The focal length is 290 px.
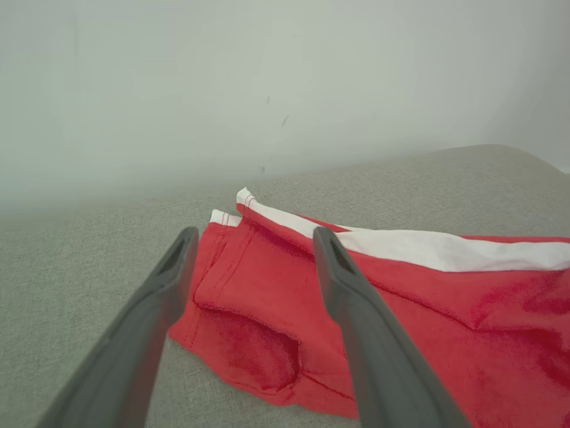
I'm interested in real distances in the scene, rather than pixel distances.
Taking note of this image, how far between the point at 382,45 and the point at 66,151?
46.6cm

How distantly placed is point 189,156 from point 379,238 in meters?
0.297

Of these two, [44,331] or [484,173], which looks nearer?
[44,331]

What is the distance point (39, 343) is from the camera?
0.536ft

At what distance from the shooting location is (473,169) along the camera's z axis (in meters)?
0.408

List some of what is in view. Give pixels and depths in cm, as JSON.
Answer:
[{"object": "garment", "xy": [436, 308], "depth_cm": 22.0}]

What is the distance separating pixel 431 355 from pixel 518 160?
0.399 metres

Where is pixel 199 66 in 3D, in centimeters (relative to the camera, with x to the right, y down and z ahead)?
(-10.6, -18.3, 34.5)

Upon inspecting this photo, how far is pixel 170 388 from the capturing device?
161mm

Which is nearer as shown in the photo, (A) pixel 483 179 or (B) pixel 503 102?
(A) pixel 483 179

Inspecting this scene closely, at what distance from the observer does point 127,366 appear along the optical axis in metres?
0.058

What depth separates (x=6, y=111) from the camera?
0.921 ft

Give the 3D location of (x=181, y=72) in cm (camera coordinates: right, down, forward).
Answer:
(-12.7, -17.5, 34.0)

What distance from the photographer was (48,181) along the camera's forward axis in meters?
0.351

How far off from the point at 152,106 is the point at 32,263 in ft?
0.759

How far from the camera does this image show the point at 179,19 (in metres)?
0.302

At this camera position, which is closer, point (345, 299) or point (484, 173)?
point (345, 299)

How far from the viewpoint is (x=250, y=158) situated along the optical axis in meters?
0.475
